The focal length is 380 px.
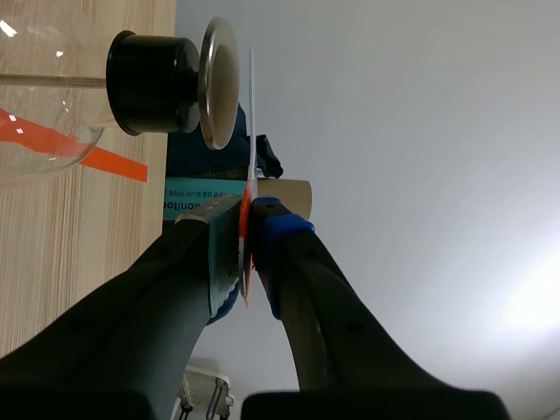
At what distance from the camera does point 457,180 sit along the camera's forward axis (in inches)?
42.80

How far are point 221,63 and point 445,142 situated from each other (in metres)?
1.007

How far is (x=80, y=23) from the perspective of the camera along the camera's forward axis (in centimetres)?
30.1

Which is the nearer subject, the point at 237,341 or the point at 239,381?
the point at 237,341

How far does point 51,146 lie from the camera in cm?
27.5

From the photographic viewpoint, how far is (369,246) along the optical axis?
1.294 meters

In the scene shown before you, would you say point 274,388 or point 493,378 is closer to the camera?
point 493,378

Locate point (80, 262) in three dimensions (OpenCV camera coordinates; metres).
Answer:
(-0.171, 0.045, 0.320)

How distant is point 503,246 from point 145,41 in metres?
1.383

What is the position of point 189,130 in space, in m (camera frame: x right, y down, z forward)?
(-0.036, -0.032, 0.148)

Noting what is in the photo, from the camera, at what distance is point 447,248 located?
1270 millimetres

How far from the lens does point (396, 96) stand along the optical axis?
0.946 metres

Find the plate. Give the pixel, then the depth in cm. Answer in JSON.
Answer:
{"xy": [217, 82], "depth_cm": 13.2}

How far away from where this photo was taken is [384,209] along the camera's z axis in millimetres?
1176

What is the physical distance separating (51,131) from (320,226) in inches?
40.52

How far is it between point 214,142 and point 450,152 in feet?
3.385

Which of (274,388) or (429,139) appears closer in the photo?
(429,139)

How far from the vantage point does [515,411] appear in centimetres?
211.6
